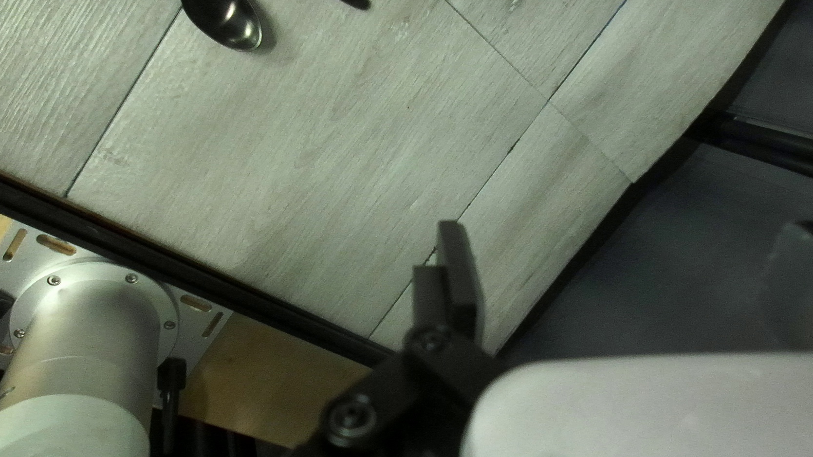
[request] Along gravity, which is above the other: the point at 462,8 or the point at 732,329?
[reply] The point at 732,329
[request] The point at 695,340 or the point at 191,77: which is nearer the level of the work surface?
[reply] The point at 191,77
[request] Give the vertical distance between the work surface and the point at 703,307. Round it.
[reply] Approximately 4in
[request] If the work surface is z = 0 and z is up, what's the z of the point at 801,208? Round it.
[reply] Approximately 4in
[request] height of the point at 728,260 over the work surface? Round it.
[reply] Approximately 3in
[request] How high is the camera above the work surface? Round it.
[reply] Approximately 18in
